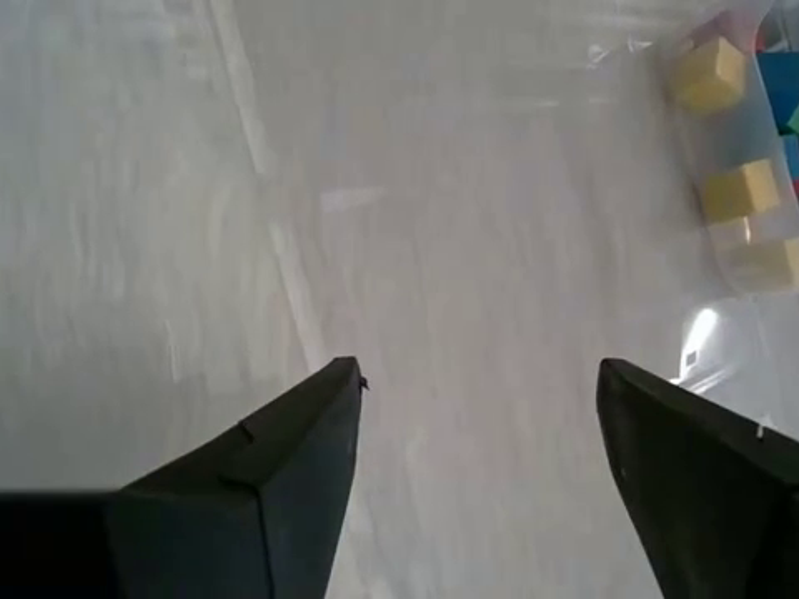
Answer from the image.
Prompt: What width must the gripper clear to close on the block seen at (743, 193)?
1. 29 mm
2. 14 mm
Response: 1

